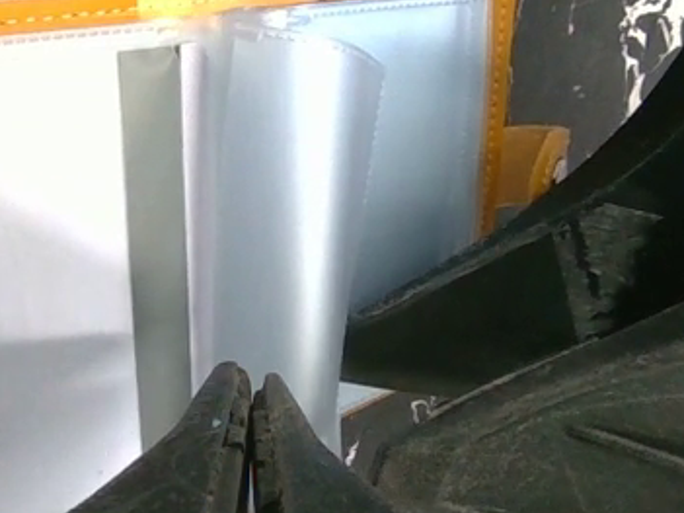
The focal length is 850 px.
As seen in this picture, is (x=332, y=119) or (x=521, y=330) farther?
(x=521, y=330)

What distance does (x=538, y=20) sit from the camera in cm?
22.6

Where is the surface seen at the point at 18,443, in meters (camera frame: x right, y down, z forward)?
(-0.059, 0.034, 0.147)

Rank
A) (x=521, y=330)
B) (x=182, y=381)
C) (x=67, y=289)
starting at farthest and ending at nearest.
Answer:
(x=521, y=330) > (x=182, y=381) > (x=67, y=289)

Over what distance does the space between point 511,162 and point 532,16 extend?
4.1 centimetres

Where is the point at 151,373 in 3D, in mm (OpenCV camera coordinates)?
(-38, 23, 163)

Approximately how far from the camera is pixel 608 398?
0.148 m

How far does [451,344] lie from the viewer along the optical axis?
0.190 m

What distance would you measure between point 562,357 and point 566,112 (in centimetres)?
11.6

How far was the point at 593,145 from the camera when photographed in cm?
26.0

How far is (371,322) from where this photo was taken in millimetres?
185

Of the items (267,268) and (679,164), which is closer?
(267,268)

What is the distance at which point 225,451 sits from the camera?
101 millimetres

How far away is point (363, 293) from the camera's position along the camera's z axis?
0.193 m

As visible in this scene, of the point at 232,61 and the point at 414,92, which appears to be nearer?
the point at 232,61

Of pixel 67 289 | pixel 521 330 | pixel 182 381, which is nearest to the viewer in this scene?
pixel 67 289

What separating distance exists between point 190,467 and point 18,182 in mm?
64

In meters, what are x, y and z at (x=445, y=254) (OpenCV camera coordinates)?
(0.025, 0.000, 0.210)

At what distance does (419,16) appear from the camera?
0.590 feet

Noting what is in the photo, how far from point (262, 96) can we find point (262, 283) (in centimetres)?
3.4

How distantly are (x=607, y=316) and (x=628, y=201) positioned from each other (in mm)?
27

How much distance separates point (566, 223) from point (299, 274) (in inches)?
2.45

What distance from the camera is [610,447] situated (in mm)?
150
